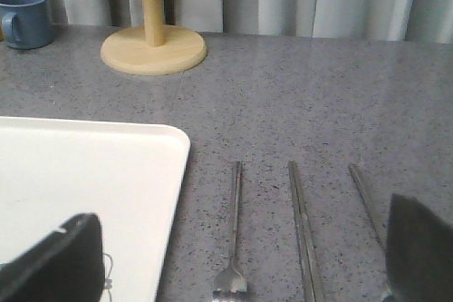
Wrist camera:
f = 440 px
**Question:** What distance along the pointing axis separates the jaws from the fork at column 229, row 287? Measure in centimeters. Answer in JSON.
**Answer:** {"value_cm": 16.7}

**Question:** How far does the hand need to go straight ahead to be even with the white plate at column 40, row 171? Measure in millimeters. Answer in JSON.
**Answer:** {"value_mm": 281}

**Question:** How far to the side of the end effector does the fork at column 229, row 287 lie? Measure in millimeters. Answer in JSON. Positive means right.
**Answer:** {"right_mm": -12}

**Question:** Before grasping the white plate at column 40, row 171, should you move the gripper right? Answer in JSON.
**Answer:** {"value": false}

